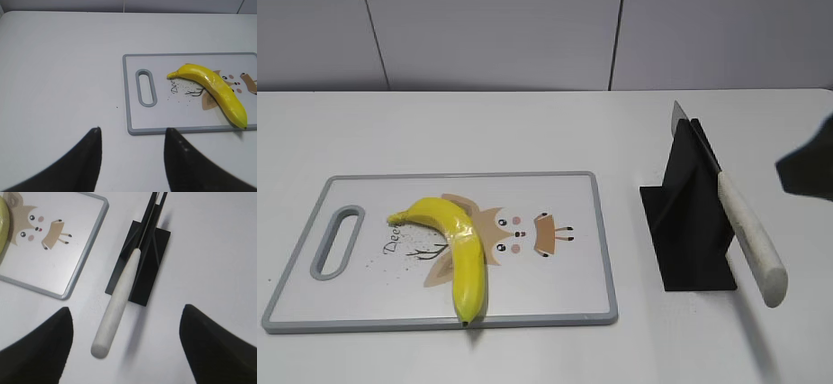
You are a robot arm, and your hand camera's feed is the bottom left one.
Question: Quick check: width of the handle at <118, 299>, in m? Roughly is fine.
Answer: Best guess: 0.02 m.

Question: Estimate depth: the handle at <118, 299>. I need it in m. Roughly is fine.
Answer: The camera is 0.20 m from the handle at <118, 299>.

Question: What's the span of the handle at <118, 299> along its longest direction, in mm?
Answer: Around 125 mm, longest side.

